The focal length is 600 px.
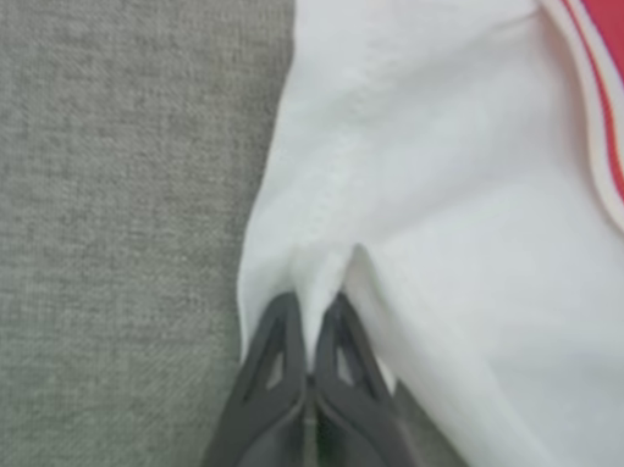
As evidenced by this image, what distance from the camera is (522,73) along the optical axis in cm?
12.2

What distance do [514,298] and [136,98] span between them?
77mm

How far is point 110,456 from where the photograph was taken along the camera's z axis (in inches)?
3.49

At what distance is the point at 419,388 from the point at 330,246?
1.13 inches

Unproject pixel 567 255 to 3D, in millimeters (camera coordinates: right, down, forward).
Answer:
(49, 4, 118)

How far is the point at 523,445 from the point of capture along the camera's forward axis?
10.2 cm

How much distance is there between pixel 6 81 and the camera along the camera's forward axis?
0.098 m

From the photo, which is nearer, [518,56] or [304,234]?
[304,234]

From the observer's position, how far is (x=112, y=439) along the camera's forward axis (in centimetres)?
8.9

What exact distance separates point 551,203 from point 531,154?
0.010 meters

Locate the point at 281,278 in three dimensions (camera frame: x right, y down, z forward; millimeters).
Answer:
(-5, 8, 99)

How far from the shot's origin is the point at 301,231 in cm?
10.1

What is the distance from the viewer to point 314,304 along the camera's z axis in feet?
0.304

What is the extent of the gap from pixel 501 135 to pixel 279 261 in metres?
0.052

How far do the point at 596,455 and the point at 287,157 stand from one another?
0.078 meters

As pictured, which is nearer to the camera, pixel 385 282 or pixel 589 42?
pixel 385 282

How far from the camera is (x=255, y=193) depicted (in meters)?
0.106

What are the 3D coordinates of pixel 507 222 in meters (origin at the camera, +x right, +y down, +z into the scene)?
(0.037, -0.002, 0.116)

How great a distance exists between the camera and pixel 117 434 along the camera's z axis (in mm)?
90

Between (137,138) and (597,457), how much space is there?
10.0 cm

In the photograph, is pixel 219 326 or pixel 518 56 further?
pixel 518 56
